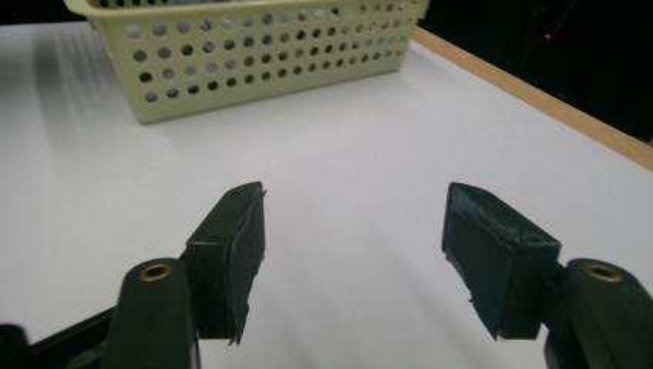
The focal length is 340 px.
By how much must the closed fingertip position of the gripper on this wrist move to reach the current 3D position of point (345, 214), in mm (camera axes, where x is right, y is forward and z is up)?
(4, 100, -13)

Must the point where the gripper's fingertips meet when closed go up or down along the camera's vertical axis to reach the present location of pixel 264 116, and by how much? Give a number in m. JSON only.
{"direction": "up", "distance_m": 0.063}

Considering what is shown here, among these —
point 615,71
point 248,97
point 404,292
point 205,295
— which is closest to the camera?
point 205,295

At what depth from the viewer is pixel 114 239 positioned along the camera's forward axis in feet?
0.589

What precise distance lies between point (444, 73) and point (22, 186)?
1.264 ft

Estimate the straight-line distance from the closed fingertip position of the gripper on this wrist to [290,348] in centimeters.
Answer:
8.2

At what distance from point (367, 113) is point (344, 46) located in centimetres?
6.5

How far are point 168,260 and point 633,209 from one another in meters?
0.318

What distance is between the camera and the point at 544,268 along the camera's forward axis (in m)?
0.070

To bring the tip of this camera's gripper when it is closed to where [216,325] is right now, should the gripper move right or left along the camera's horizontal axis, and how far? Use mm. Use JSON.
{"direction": "left", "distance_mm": 32}

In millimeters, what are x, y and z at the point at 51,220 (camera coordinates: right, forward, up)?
(-151, 182, -20)

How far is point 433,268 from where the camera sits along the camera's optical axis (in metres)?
0.191

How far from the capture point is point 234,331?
0.237 feet

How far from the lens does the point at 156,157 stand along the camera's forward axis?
22.7 cm

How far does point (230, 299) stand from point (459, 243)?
0.208 ft

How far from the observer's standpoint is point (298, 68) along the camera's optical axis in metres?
0.294

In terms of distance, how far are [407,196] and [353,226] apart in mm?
50

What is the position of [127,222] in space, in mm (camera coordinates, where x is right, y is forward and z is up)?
(-112, 188, -21)

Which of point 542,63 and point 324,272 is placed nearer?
point 324,272

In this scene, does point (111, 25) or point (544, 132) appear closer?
point (111, 25)

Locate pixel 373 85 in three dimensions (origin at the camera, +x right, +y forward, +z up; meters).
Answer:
(0.048, 0.337, 0.100)

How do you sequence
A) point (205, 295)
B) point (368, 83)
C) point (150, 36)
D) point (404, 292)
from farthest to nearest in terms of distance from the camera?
point (368, 83) > point (150, 36) > point (404, 292) > point (205, 295)

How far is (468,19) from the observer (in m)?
1.484

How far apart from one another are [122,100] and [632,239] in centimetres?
38.9

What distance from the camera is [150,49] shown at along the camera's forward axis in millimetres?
216

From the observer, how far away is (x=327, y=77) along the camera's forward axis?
316 millimetres

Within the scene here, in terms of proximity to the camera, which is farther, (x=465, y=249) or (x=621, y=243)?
(x=621, y=243)
